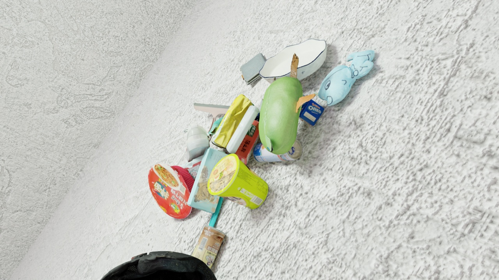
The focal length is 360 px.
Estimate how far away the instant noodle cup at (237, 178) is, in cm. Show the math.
Edges: (211, 170), (268, 190)
Actual size ≈ 14.9 cm
Size in the image = √((268 − 211)² + (190 − 170)²) = 60 px
Depth = focal length × actual size / size in the image = 360 × 14.9 / 60 = 89.4 cm
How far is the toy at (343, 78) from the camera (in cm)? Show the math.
Edges: (371, 50), (323, 100)
Actual size ≈ 16.7 cm
Size in the image = √((371 − 323)² + (100 − 50)²) = 69 px
Depth = focal length × actual size / size in the image = 360 × 16.7 / 69 = 87.1 cm
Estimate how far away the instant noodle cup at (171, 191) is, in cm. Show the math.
Edges: (170, 166), (171, 216)
Actual size ≈ 16.1 cm
Size in the image = √((171 − 170)² + (216 − 166)²) = 50 px
Depth = focal length × actual size / size in the image = 360 × 16.1 / 50 = 115.9 cm
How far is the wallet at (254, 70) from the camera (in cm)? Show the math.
Edges: (242, 77), (266, 60)
Actual size ≈ 10.8 cm
Size in the image = √((266 − 242)² + (77 − 60)²) = 29 px
Depth = focal length × actual size / size in the image = 360 × 10.8 / 29 = 134.1 cm
